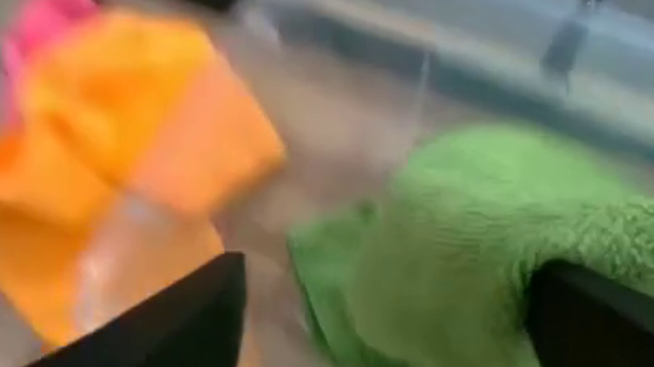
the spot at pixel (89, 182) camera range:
29 centimeters
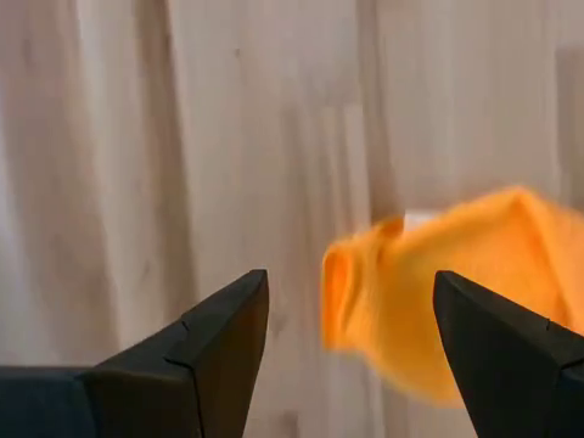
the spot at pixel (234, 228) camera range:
20 centimeters
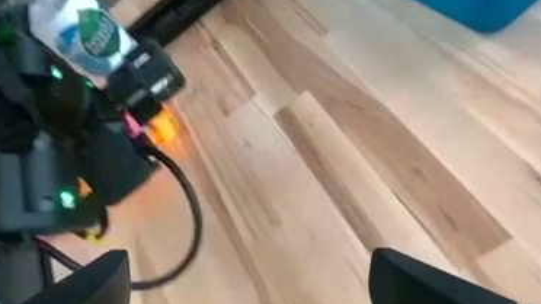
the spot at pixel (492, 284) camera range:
34 centimeters
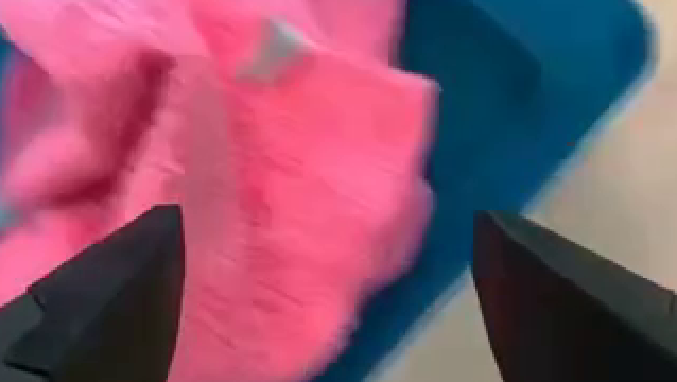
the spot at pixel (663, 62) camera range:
29 centimeters
